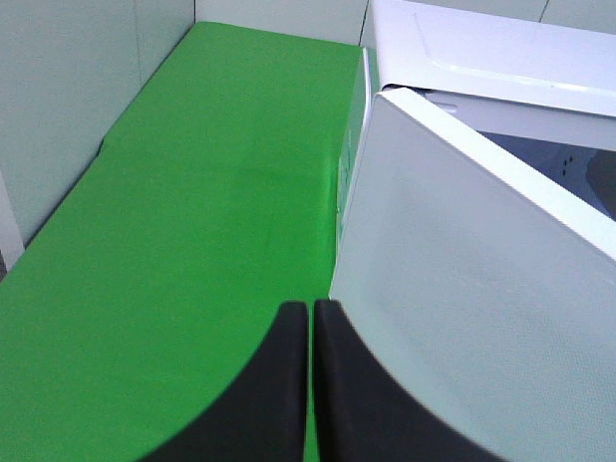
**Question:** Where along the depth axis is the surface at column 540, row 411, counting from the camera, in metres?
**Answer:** I'd estimate 0.326 metres.

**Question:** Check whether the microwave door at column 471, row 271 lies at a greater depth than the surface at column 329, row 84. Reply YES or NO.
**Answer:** NO

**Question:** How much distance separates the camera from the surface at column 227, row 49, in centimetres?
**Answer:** Looks like 109.0 centimetres.

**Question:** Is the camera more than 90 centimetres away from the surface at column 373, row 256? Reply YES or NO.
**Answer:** NO

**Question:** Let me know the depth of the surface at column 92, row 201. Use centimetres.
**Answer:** Somewhere near 64.5 centimetres.

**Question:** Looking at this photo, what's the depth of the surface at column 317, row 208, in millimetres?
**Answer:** It's 683 millimetres away.

